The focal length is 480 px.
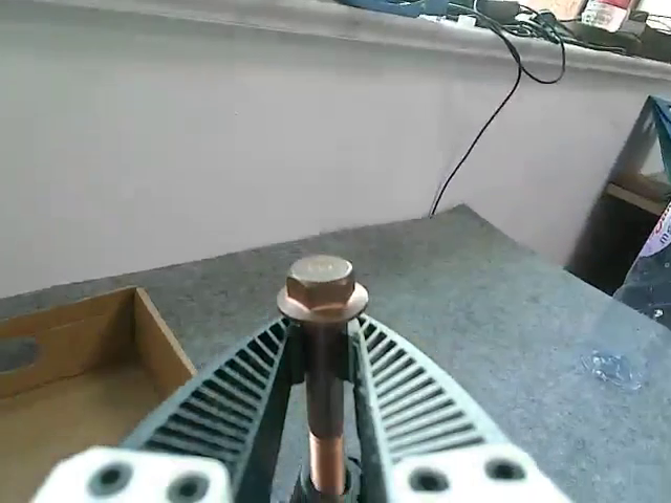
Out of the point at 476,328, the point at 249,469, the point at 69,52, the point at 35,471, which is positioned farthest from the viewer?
the point at 476,328

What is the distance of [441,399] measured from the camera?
0.090 meters

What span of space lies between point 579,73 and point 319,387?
2.535 ft

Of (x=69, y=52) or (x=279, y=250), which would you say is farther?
(x=279, y=250)

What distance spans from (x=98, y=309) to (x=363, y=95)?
34.8 centimetres

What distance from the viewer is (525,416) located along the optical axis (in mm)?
390

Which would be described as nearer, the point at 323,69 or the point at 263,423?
the point at 263,423

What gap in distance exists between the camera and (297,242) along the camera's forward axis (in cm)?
53.8

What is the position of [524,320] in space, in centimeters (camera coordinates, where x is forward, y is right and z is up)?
(50.8, 20.9, -7.8)

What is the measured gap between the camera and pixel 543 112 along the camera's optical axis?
28.45 inches

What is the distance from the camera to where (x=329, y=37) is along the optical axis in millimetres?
467

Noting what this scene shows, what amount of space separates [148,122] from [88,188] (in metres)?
0.076

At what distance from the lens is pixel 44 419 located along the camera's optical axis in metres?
0.298

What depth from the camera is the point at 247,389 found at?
95 millimetres

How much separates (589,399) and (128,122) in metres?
0.466

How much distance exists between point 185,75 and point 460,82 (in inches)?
13.86

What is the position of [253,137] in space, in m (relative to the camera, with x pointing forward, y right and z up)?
(0.475, -0.075, 0.108)

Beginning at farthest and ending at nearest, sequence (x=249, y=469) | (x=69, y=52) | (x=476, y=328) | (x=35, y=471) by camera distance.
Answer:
(x=476, y=328), (x=69, y=52), (x=35, y=471), (x=249, y=469)

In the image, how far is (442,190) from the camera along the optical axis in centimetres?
68.4

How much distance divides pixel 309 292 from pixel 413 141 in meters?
0.531

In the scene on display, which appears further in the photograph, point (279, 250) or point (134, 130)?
point (279, 250)

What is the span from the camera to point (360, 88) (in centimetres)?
51.8

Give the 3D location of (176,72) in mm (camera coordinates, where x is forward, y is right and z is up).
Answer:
(402, -127, 146)
